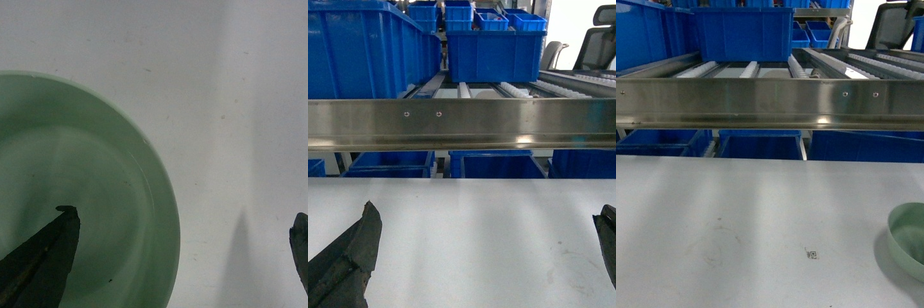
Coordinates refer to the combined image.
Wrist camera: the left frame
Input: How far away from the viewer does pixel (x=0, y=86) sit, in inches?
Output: 3.8 inches
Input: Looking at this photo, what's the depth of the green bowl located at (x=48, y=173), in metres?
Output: 0.129 metres
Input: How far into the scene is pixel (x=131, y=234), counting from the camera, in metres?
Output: 0.127 metres
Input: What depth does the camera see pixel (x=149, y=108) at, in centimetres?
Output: 13.5 centimetres
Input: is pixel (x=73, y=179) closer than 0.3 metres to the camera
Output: yes
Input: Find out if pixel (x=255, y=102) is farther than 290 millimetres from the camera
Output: no
